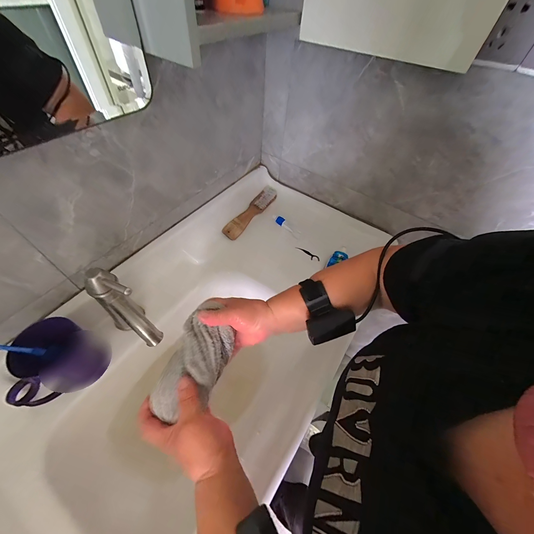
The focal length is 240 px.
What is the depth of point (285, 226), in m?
0.686
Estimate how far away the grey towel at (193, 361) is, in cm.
34.3
